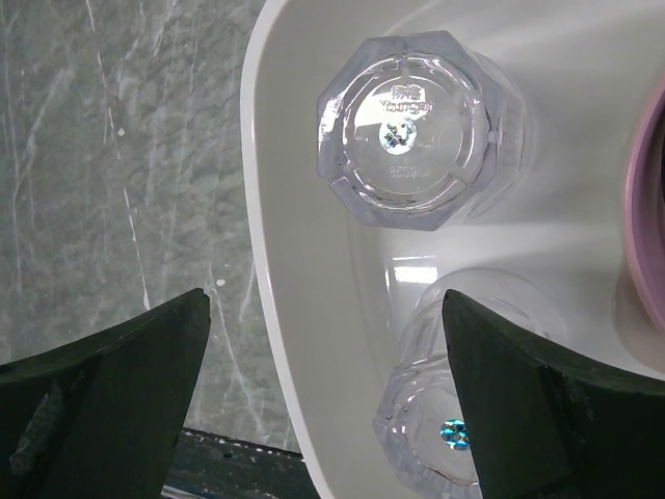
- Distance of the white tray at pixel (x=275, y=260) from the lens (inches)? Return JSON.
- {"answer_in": 7}
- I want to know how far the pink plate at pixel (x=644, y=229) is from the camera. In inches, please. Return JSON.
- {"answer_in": 6}
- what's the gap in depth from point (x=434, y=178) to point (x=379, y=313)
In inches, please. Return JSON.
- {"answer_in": 4}
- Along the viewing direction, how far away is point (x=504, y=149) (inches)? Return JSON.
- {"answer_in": 5}
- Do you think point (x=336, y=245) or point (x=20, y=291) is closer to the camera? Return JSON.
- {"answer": "point (x=336, y=245)"}
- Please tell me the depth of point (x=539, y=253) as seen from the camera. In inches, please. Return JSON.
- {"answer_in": 8}
